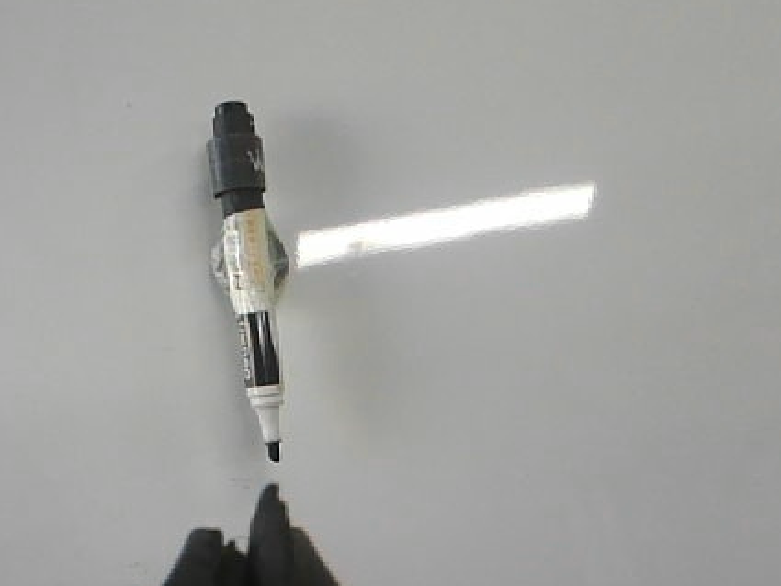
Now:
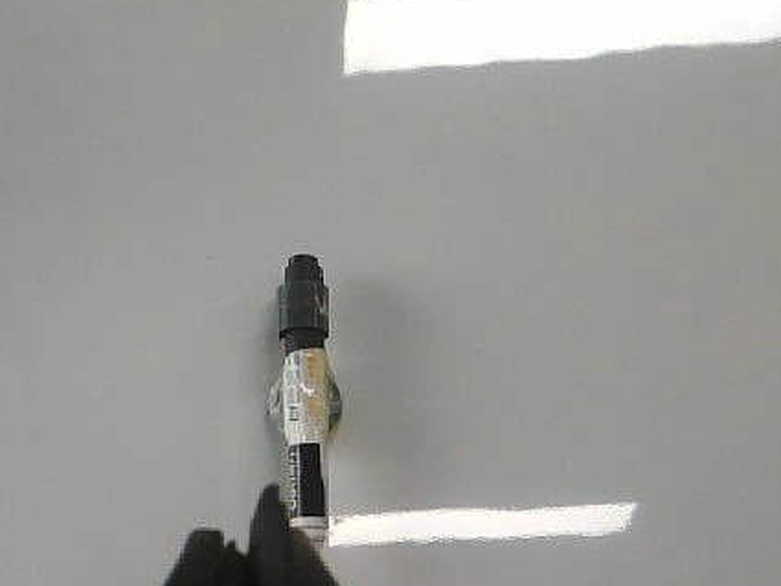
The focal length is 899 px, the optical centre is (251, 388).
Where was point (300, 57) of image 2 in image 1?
out of view
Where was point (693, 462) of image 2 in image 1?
[642, 278]
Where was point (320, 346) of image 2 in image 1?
[258, 205]
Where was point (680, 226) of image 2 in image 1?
[638, 16]
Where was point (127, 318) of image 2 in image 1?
[51, 184]
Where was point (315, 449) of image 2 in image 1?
[263, 317]
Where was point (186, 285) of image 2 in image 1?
[109, 140]
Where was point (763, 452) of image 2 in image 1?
[711, 261]
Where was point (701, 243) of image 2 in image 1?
[659, 34]
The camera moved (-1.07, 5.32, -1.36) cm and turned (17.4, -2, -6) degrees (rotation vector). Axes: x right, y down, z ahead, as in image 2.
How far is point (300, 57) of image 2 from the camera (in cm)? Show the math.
Match in image 1: out of view, so can't triangulate
Estimated depth: about 41.5 cm
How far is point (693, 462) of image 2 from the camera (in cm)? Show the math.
Match in image 1: (642, 278)
Lens distortion: small
With the camera's turn undone = (642, 278) rotated by (-17.4, 2, 6) degrees = (682, 598)
Disparity in y = 598 - 462 = 136 px
Pixels from centre = 598 - 388 = 210 px
Depth = (focal length * move down - pixels from centre * move ahead) / disparity = (899 * 5.32 - 210 * (-1.36)) / 136 = (4782.68 - (-285.6)) / 136 = 5068.28 / 136 = 37.3 cm
